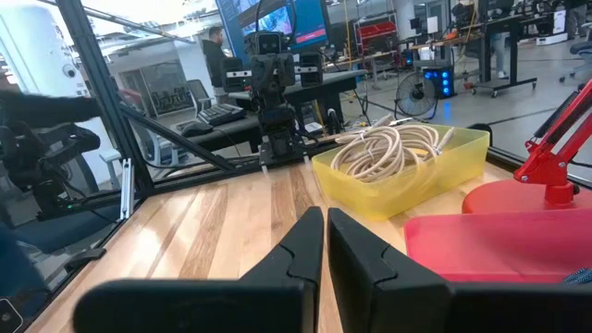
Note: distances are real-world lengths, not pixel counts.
Input: Please give distance of point <388, 104> from point <252, 291>.
Output: around 193.5 in
Input: Find the distance between point <127, 118> and point <562, 157>.
Output: around 31.4 in
Input: depth from camera for point <388, 104>
Output: around 182.5 in
Input: Identify whichever of point <562, 157> and point <413, 79> lies farther from the camera.
Output: point <413, 79>
Input: Estimate how far point <116, 121> lies from point <413, 79> in the physical scene.
Output: around 178.7 in
Input: what is distance of point <127, 118> to the camera
Output: around 27.8 in
Input: Work out which of point <116, 121> and point <416, 26> is closer to the camera.
Output: point <116, 121>
Input: What's the distance from my viewpoint to point <252, 291>?
Output: around 1.4 in
